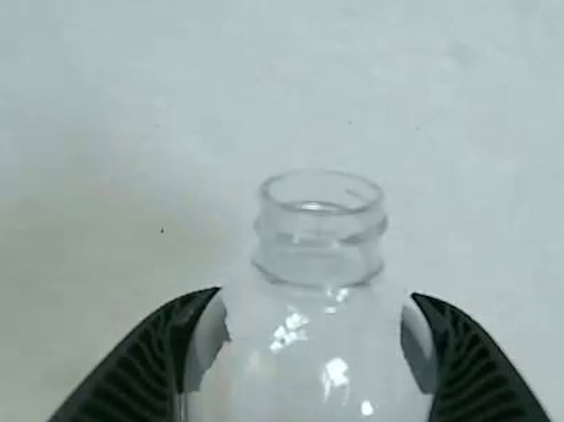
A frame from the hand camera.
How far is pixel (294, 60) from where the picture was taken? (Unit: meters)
0.17 m.

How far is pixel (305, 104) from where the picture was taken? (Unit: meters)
0.17 m.

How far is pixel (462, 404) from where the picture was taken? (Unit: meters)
0.10 m.

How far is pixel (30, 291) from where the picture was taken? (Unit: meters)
0.16 m.

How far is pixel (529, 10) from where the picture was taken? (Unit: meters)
0.17 m.

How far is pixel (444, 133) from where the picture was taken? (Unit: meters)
0.17 m.

